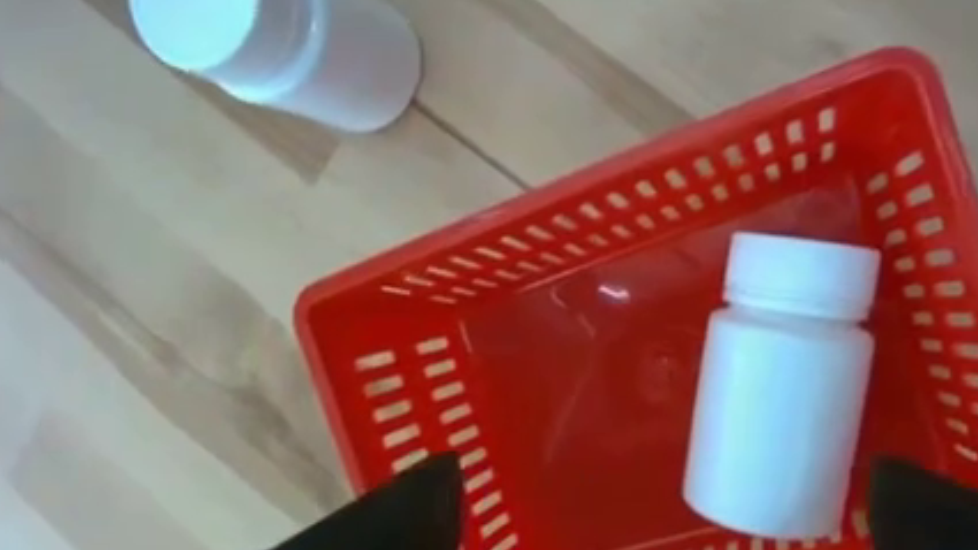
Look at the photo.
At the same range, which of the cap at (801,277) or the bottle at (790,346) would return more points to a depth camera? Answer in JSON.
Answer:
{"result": "the bottle"}
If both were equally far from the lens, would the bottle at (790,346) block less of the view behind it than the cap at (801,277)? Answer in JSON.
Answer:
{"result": "no"}
